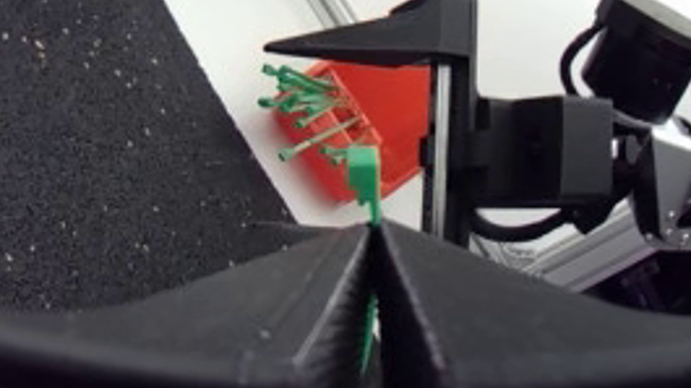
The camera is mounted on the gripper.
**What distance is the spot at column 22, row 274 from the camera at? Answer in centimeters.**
29.0 cm.

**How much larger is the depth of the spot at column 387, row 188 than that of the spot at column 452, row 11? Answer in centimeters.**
30.7 cm.

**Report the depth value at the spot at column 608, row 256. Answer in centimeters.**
79.4 cm.

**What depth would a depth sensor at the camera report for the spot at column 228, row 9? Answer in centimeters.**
63.2 cm.

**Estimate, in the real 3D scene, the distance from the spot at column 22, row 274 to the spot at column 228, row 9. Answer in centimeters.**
43.0 cm.

